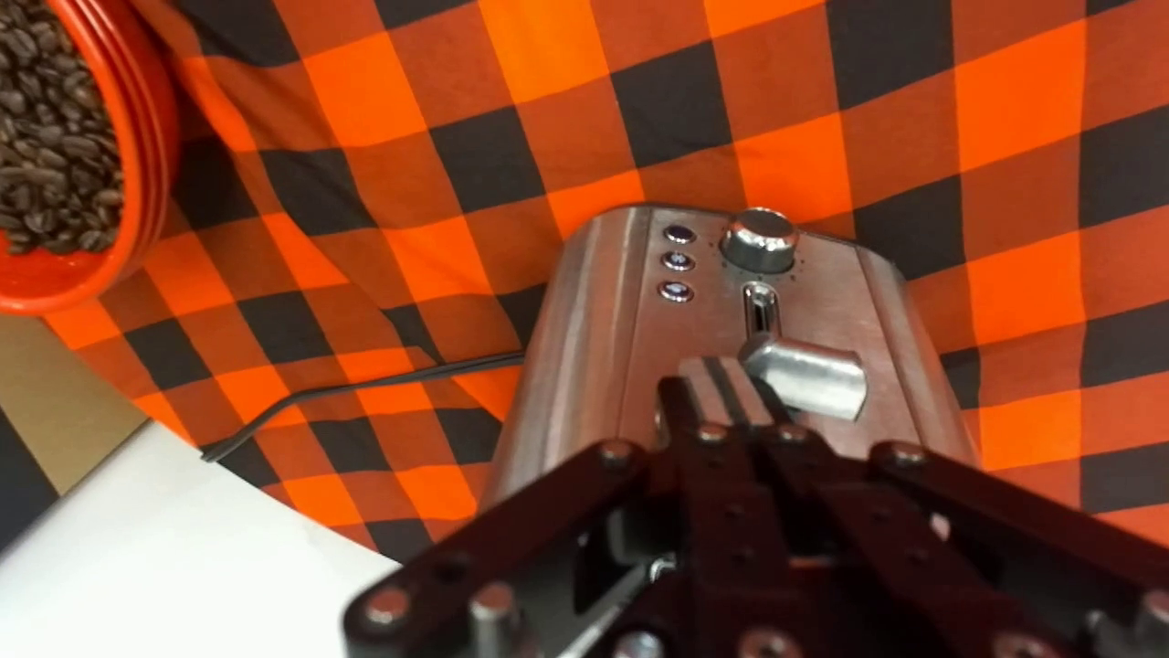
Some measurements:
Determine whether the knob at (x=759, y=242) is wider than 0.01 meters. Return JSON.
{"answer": true}

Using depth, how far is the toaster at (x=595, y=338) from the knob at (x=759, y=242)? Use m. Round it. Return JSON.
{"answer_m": 0.07}

